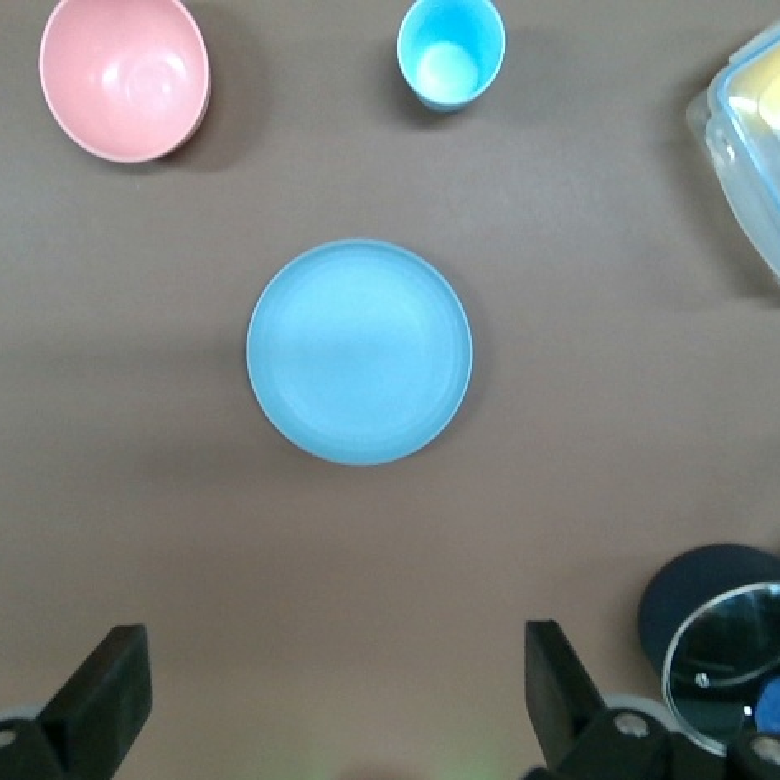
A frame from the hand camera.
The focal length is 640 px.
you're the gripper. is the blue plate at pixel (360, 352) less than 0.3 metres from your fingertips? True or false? False
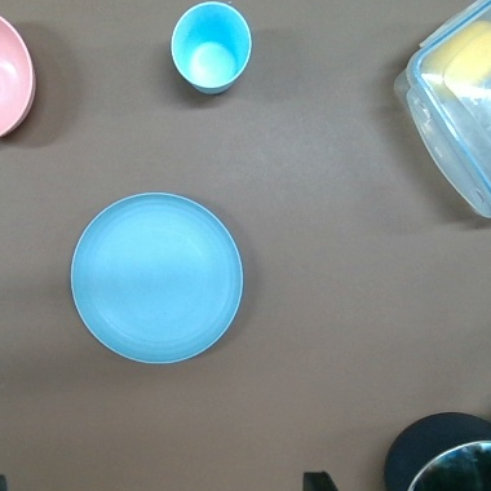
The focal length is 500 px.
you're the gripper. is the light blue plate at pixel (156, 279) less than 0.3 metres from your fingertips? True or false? False
